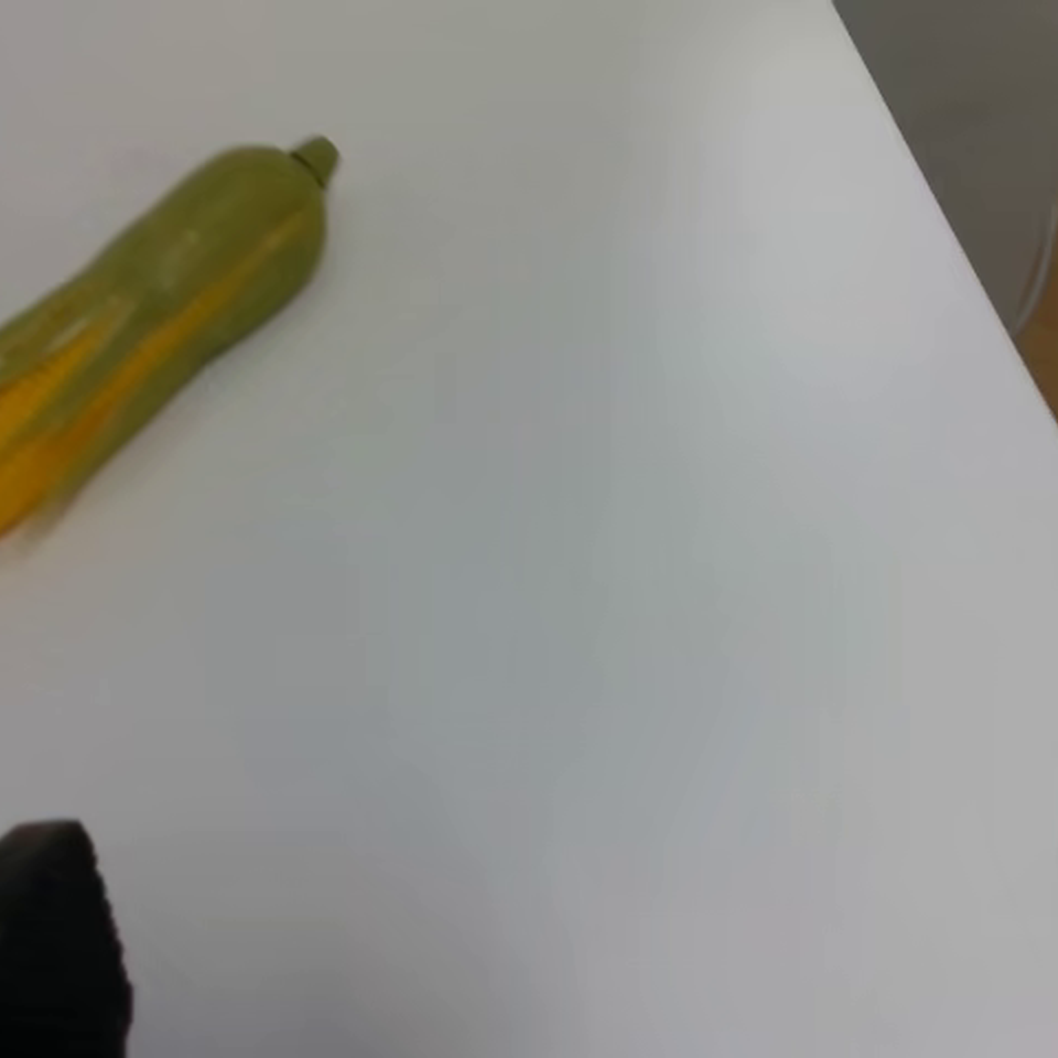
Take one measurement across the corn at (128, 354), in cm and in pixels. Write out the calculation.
Real size ≈ 4.9 cm
Endpoints: (65, 283), (169, 400)
Apparent size = sqrt((169 - 65)^2 + (400 - 283)^2) = 157 px
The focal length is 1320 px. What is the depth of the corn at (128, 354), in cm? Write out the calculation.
Depth = focal length * real size / apparent size = 1320 * 4.9 / 157 = 41.2 cm
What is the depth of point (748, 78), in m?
0.536
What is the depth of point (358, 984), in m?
0.350
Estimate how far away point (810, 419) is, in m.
0.444
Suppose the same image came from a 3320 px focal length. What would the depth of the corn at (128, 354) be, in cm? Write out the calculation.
Depth = focal length * real size / apparent size = 3320 * 4.9 / 157 = 103.6 cm
